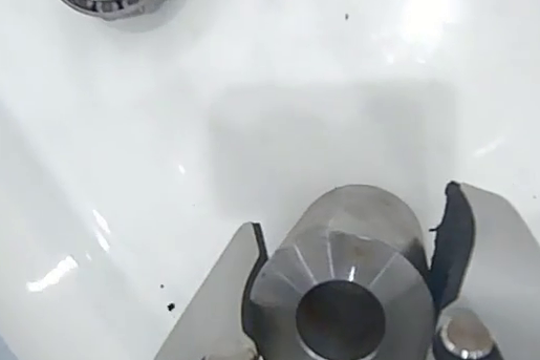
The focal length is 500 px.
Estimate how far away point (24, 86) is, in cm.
14.9
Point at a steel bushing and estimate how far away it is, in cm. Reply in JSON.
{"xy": [346, 318], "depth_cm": 10.0}
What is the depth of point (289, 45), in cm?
13.3
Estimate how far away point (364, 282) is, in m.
0.097
